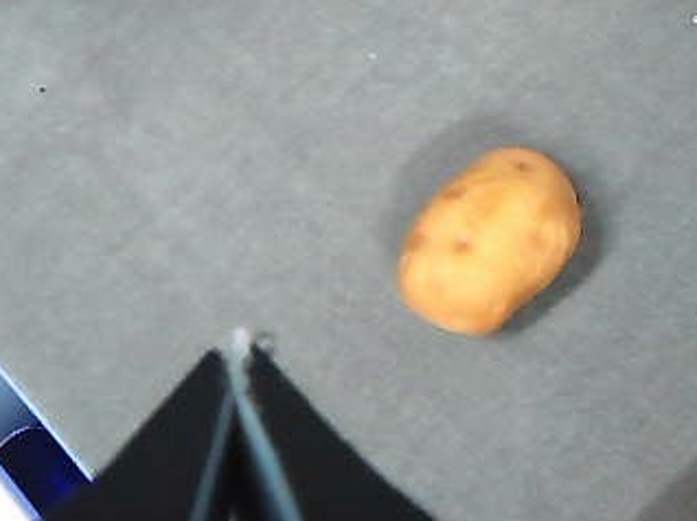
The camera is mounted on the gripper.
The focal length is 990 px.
<question>To push the orange-brown potato off the nearer of the photo's left and right edges, which side of it do I poke, left or right? Answer in JSON.</question>
<answer>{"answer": "left"}</answer>
<question>Which side of the image centre is crowded by the orange-brown potato, left or right? Answer in JSON.</question>
<answer>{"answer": "right"}</answer>
